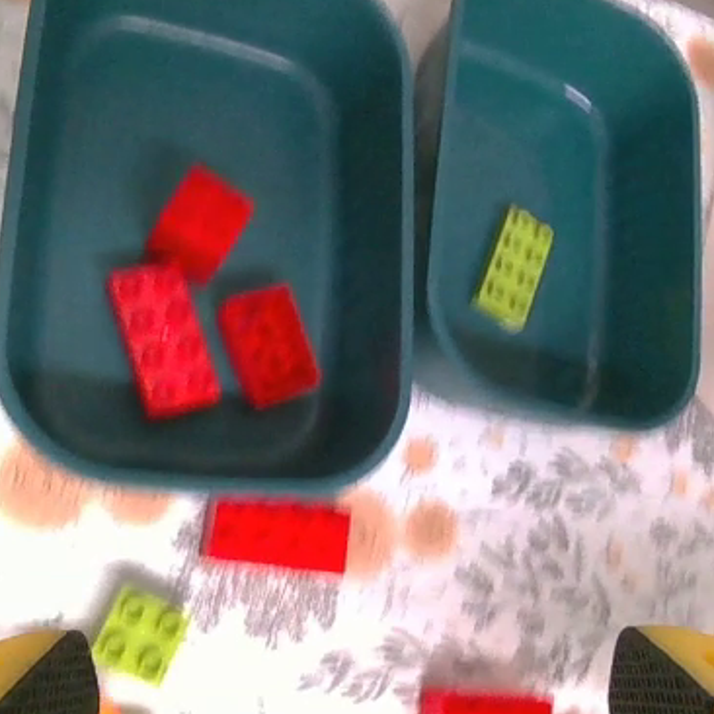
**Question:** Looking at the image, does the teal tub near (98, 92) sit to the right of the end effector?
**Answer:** no

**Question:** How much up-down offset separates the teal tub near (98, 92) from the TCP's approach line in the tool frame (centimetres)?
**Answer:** up by 4.1cm

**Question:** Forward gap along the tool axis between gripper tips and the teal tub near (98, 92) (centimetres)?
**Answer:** 31.0cm

